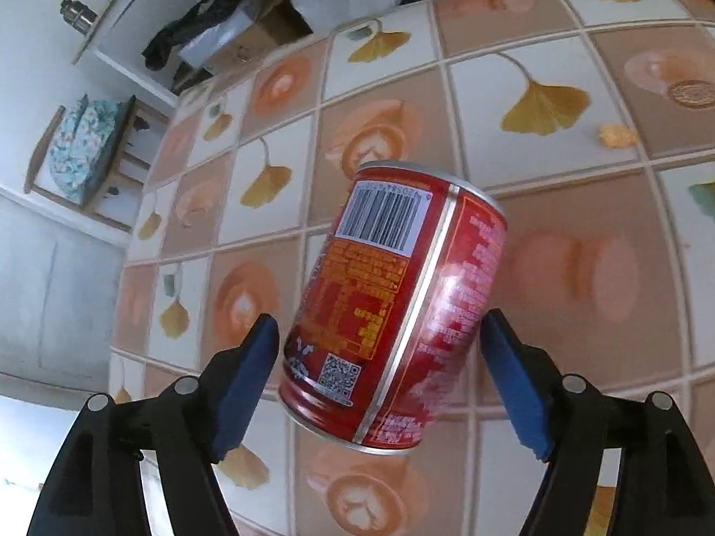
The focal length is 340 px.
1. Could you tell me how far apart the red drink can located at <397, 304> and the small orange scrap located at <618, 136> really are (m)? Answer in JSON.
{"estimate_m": 0.133}
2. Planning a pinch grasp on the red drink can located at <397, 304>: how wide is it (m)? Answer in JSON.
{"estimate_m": 0.055}
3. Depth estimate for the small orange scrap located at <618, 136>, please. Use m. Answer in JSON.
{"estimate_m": 0.126}
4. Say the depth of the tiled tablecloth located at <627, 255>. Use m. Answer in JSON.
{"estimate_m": 0.110}
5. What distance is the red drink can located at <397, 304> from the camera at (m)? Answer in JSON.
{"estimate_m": 0.090}
